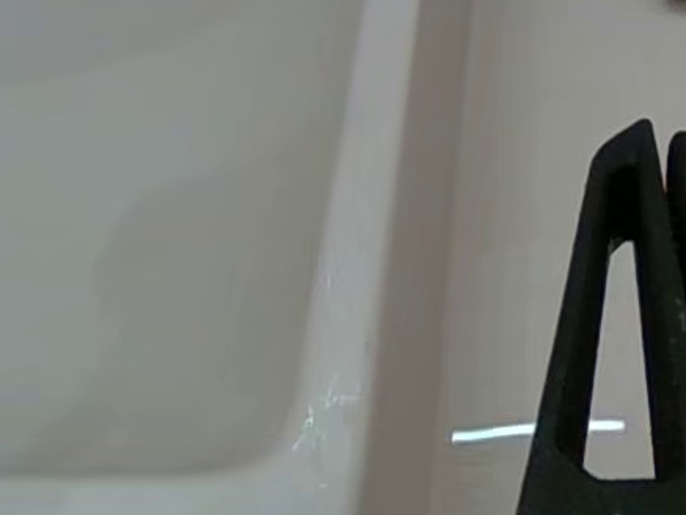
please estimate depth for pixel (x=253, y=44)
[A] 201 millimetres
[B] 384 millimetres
[B] 384 millimetres
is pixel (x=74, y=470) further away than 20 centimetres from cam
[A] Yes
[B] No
[A] Yes
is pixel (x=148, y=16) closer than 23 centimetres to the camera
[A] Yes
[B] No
[B] No
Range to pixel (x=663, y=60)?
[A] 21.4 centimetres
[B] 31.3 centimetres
[B] 31.3 centimetres
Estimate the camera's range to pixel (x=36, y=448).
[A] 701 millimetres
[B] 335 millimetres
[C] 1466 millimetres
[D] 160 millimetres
[B] 335 millimetres
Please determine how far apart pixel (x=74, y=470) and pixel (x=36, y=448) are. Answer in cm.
1.7 centimetres.
